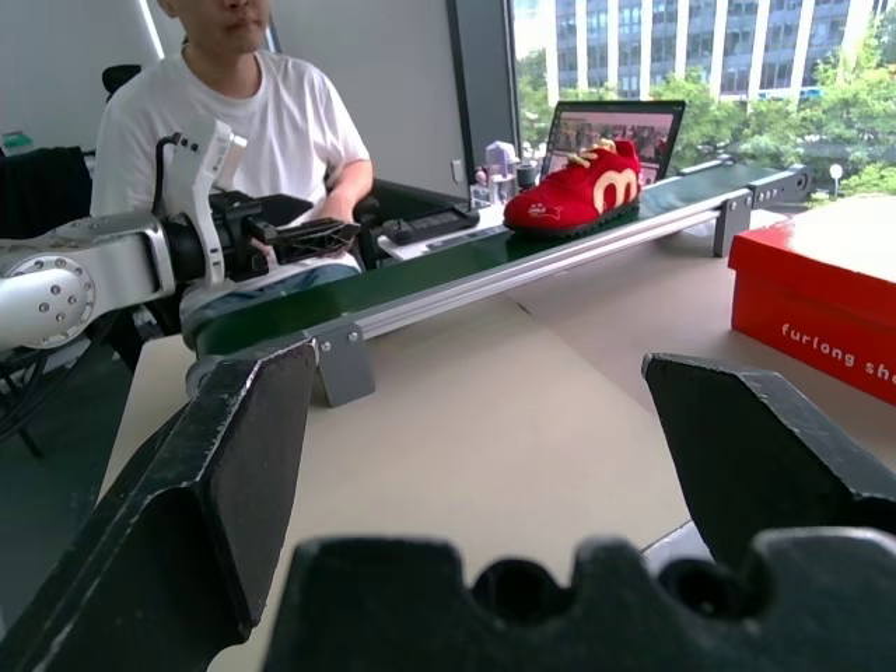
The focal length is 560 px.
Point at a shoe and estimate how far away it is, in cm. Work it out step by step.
Location: (595, 189)
Edge pixels: (562, 170), (592, 230)
Size in pixels = √((592 - 562)² + (230 - 170)²) = 67 px
Actual size ≈ 6.7 cm
Distance from the camera = focal length · actual size / size in pixels = 560 · 6.7 / 67 = 56.0 cm
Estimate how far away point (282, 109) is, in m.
0.961
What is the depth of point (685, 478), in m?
0.091
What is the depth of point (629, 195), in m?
0.576
